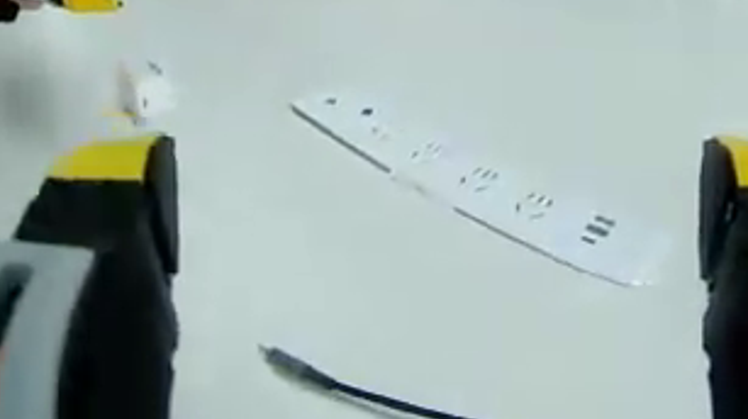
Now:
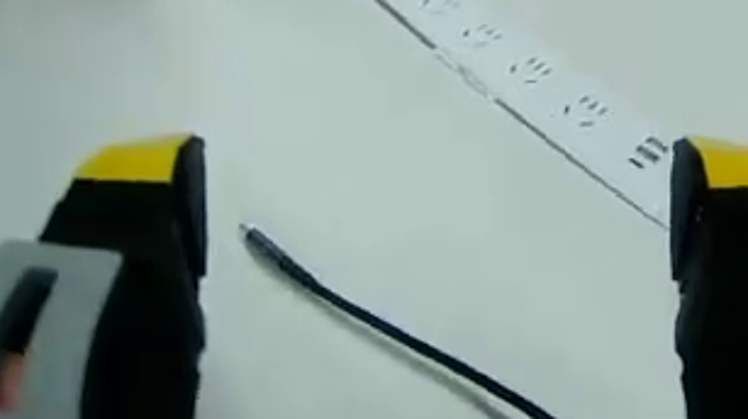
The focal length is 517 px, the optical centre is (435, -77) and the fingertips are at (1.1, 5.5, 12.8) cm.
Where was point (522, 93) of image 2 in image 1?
[476, 200]
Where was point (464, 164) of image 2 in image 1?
[438, 268]
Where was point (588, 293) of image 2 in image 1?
[574, 354]
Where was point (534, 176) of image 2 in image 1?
[502, 268]
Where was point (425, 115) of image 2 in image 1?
[394, 232]
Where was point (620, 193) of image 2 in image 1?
[582, 269]
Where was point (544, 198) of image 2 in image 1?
[515, 284]
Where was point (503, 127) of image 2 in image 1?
[464, 232]
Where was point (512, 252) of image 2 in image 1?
[499, 332]
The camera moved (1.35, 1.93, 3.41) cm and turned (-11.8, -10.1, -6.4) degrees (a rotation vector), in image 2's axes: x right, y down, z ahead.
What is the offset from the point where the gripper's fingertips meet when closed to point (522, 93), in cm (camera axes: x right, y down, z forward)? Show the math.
In image 1: (476, 200)
Lens distortion: too large to triangulate
Depth ≈ 27.2 cm
Right of the camera ≈ 4.8 cm
Down from the camera ≈ 9.4 cm
Offset = (right, down, depth) − fingertips = (4.8, 9.4, 27.2) − (1.1, 5.5, 12.8) = (3.7, 3.9, 14.4) cm
Between the fingers? no
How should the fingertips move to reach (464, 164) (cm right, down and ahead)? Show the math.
In image 1: (438, 268)
Lens distortion: too large to triangulate
Depth ≈ 22.1 cm
Right of the camera ≈ 1.3 cm
Down from the camera ≈ 11.2 cm
Offset = (right, down, depth) − fingertips = (1.3, 11.2, 22.1) − (1.1, 5.5, 12.8) = (0.2, 5.7, 9.3) cm
Between the fingers? no
